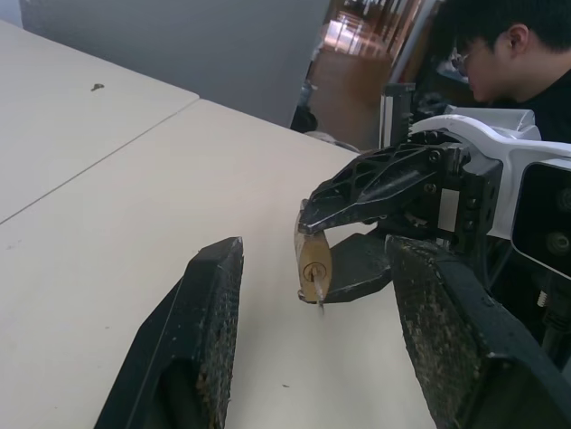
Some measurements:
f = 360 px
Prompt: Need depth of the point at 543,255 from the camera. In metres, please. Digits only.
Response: 0.140

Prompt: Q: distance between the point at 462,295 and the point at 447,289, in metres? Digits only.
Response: 0.003

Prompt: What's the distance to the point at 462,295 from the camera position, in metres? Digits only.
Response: 0.066

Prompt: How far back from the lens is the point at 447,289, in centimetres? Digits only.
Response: 6.9

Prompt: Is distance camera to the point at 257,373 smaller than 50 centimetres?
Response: Yes

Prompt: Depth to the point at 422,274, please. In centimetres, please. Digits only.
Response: 7.8

